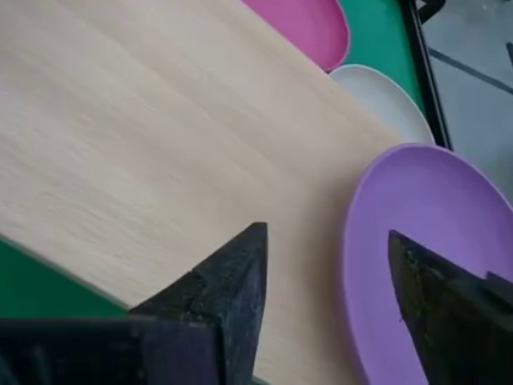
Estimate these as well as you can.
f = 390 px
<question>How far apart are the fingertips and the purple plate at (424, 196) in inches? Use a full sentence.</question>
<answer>The purple plate at (424, 196) lies roughly 8 inches from the fingertips.</answer>
